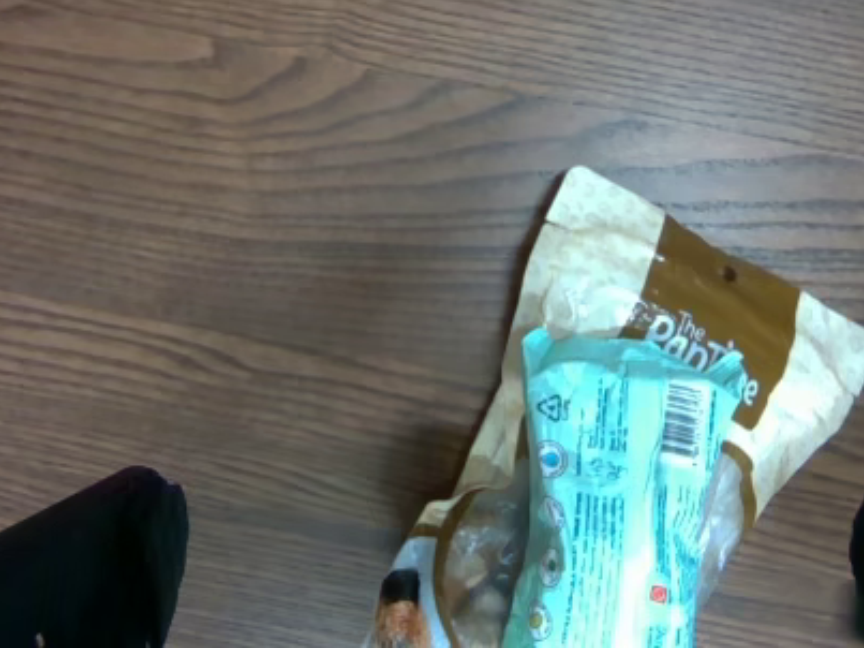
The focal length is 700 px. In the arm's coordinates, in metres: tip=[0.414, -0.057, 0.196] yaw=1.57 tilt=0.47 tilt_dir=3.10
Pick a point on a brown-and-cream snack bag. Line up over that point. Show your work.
Brown-and-cream snack bag: pixel (624, 280)
Spot straight below the gripper: (494, 350)
Error right in the picture ~ 0.049 m
Error up in the picture ~ 0.031 m
Picture right, in the arm's axes = (cos(yaw), sin(yaw)) = (cos(1.57), sin(1.57)) = (0.001, 1.000)
Picture up, in the arm's axes = (-sin(yaw), cos(yaw)) = (-1.000, 0.001)
Move = error right * picture right + error up * picture up = 0.049 * (0.001, 1.000) + 0.031 * (-1.000, 0.001) = (-0.031, 0.049) m
Target = tip + move = (0.414, -0.057) + (-0.031, 0.049) = (0.383, -0.008) m
Length of the move = sqrt((-0.031)**2 + 0.049**2) = 0.058 m
Already lined up (within 0.02 m)? 0.058 >= 0.02, so no
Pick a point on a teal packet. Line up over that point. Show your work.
Teal packet: pixel (629, 413)
Spot straight below the gripper: (494, 350)
Error right in the picture ~ 0.047 m
Error up in the picture ~ -0.015 m
Picture right, in the arm's axes = (cos(yaw), sin(yaw)) = (cos(1.57), sin(1.57)) = (0.001, 1.000)
Picture up, in the arm's axes = (-sin(yaw), cos(yaw)) = (-1.000, 0.001)
Move = error right * picture right + error up * picture up = 0.047 * (0.001, 1.000) + (-0.015) * (-1.000, 0.001) = (0.015, 0.047) m
Target = tip + move = (0.414, -0.057) + (0.015, 0.047) = (0.429, -0.010) m
Length of the move = sqrt(0.015**2 + 0.047**2) = 0.049 m
Already lined up (within 0.02 m)? 0.049 >= 0.02, so no
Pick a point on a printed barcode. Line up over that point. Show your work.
Printed barcode: pixel (687, 398)
Spot straight below the gripper: (494, 350)
Error right in the picture ~ 0.068 m
Error up in the picture ~ -0.010 m
Picture right, in the arm's axes = (cos(yaw), sin(yaw)) = (cos(1.57), sin(1.57)) = (0.001, 1.000)
Picture up, in the arm's axes = (-sin(yaw), cos(yaw)) = (-1.000, 0.001)
Move = error right * picture right + error up * picture up = 0.068 * (0.001, 1.000) + (-0.010) * (-1.000, 0.001) = (0.010, 0.068) m
Target = tip + move = (0.414, -0.057) + (0.010, 0.068) = (0.424, 0.011) m
Length of the move = sqrt(0.010**2 + 0.068**2) = 0.069 m
Already lined up (within 0.02 m)? 0.069 >= 0.02, so no
